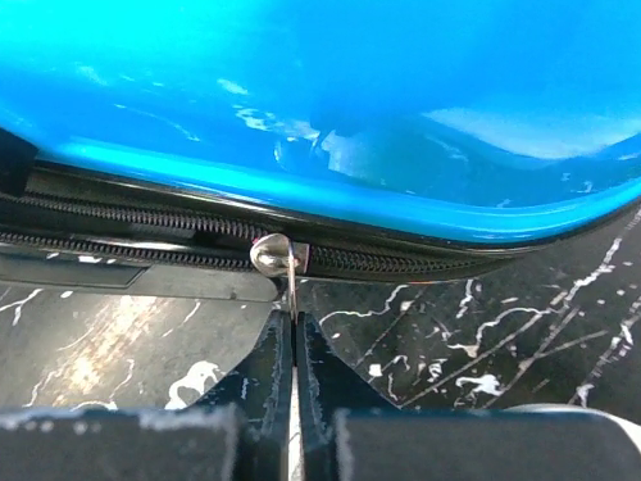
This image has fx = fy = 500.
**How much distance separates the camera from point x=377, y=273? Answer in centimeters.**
approx. 13.9 centimeters

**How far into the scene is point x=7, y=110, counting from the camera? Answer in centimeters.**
approx. 10.3 centimeters

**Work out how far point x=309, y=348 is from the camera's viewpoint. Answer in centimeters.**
approx. 10.8 centimeters

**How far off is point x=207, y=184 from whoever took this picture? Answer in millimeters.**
approx. 121 millimeters

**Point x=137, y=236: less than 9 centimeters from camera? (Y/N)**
N

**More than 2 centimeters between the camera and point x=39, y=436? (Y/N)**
Y

